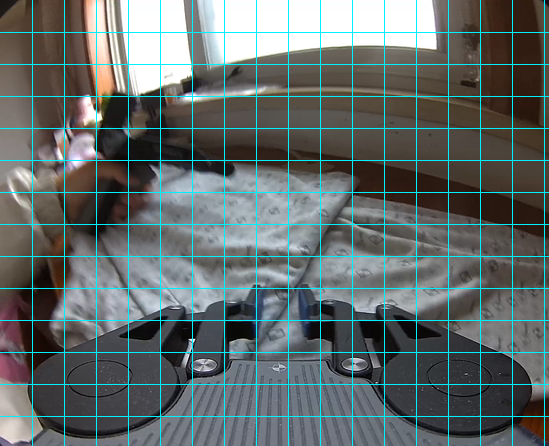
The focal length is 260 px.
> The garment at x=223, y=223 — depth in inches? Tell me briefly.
Estimated at 9.5 inches.
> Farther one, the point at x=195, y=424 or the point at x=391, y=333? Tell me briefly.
The point at x=391, y=333.
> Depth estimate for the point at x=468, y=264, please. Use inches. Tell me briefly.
Approximately 6.1 inches.
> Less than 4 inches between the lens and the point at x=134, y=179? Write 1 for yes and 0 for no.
0
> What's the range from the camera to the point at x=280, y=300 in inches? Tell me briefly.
Depth: 6.5 inches.
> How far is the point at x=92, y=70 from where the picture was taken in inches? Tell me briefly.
Roughly 29.7 inches.
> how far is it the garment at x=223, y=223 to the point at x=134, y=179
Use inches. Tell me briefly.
4.8 inches
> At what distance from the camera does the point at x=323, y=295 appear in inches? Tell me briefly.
Approximately 6.7 inches.
